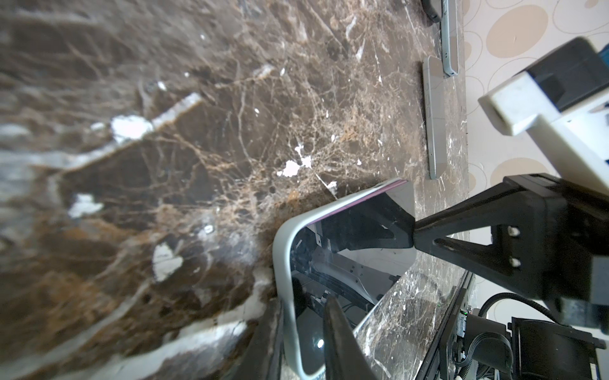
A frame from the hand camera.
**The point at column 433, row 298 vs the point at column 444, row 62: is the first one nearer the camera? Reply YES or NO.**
YES

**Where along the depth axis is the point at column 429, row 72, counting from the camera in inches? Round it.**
10

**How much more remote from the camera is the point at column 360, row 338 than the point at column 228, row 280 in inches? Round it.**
3

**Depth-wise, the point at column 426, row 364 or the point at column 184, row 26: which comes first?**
point at column 184, row 26

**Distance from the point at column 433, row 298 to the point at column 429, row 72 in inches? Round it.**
11

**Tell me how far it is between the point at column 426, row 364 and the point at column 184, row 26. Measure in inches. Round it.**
14

